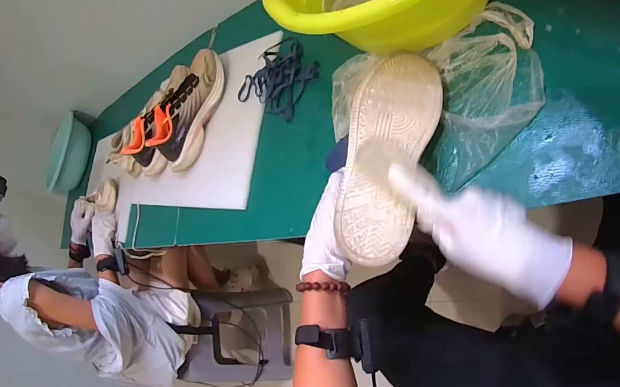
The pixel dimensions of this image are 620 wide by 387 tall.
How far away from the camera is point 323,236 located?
43.2cm

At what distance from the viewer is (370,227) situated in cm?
38.8

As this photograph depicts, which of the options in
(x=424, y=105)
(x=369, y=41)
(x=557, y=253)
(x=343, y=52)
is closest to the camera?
(x=557, y=253)

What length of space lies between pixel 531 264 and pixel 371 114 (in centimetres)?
24.6

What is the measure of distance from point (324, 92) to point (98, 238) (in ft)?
2.517

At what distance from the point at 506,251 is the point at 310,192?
32.6 cm

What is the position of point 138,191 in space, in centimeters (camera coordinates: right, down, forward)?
(-46.2, 0.0, 90.4)

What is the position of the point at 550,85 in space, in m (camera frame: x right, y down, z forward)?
(0.294, -0.134, 0.367)

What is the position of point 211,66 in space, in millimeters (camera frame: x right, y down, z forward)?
(-224, -273, 750)

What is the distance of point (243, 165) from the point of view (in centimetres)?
66.2

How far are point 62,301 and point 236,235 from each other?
60.1cm

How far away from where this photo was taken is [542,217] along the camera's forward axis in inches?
35.61

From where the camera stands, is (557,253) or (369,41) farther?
(369,41)

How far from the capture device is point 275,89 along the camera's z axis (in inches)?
25.78

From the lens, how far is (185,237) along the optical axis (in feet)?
2.426

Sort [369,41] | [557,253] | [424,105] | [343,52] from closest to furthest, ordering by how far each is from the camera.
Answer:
[557,253] → [424,105] → [369,41] → [343,52]

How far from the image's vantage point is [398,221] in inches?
15.24

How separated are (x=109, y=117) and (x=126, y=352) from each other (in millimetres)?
842

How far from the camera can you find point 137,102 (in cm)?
114.3

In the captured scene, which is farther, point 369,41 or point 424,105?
point 369,41

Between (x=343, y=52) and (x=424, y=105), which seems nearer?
(x=424, y=105)

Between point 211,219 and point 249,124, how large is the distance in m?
0.197

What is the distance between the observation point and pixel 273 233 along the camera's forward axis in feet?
1.955
